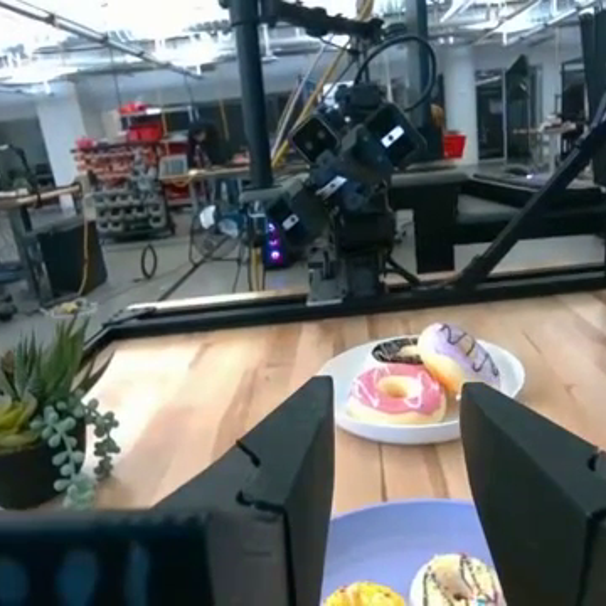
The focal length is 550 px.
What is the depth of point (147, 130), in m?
4.096
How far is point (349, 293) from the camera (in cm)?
68.1
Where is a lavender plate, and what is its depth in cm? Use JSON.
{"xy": [386, 537], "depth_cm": 28.6}
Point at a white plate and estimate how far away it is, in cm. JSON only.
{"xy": [396, 435], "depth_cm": 38.0}
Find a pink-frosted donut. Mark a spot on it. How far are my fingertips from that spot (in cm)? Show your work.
Where the fingertips would meet: pixel (405, 403), depth ~ 11.0 cm
Pink-frosted donut: pixel (396, 394), depth ~ 41.9 cm
Ahead = object depth - fingertip depth = 41.9 - 11.0 = 30.9 cm
Right of the fingertips ~ 2.2 cm
Down from the fingertips ~ 4.7 cm
Straight-line distance = sqrt(ahead**2 + right**2 + down**2) = sqrt(30.9**2 + 2.2**2 + 4.7**2) = 31.3 cm
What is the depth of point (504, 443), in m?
0.084
